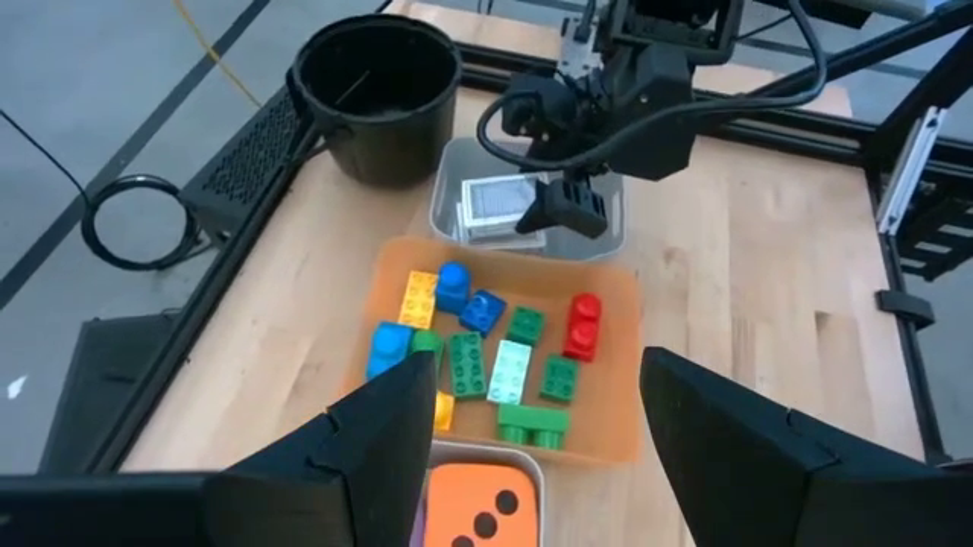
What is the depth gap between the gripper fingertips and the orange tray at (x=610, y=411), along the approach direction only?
308 millimeters.

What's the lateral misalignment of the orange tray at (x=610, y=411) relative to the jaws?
105 millimeters to the right.

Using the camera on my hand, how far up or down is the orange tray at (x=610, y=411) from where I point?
227 millimeters down.

